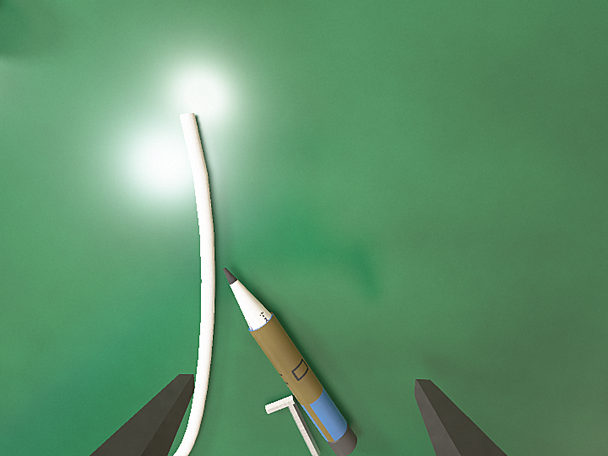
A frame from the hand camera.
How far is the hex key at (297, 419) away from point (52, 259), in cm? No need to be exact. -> 15 centimetres
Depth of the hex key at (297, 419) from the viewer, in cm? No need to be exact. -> 20 centimetres
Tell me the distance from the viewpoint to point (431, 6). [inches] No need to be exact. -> 6 inches
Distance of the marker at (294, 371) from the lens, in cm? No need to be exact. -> 19 centimetres
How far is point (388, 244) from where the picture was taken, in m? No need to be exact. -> 0.19 metres
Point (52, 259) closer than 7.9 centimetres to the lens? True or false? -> False
